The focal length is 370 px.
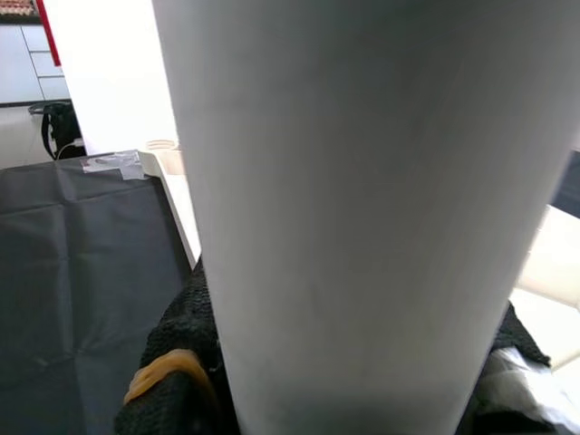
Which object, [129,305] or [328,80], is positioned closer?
[328,80]

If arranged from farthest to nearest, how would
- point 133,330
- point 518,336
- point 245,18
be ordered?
1. point 133,330
2. point 518,336
3. point 245,18

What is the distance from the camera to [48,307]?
264mm

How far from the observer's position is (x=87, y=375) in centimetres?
21.8

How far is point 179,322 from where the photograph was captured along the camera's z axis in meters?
0.065

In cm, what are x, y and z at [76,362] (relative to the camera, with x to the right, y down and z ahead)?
(-13.2, 9.3, 22.5)

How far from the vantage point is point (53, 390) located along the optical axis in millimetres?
209

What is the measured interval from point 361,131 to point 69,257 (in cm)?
34.5

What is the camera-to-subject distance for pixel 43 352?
0.231 m

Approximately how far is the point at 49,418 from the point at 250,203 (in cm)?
22.1

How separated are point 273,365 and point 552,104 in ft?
0.175

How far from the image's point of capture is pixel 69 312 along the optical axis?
261mm

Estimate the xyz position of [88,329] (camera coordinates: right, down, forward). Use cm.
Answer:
(-13.8, 8.0, 24.9)

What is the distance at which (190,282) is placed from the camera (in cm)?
7.6

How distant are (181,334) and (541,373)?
6.2cm

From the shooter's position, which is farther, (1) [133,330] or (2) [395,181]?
(1) [133,330]

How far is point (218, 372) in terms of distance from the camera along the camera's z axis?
63 mm

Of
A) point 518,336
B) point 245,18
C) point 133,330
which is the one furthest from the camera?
point 133,330

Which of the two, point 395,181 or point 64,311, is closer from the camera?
point 395,181

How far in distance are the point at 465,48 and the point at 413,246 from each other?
0.023m

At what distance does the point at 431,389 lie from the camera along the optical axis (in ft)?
0.199

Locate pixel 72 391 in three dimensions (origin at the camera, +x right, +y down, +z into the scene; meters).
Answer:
(-0.125, 0.103, 0.209)
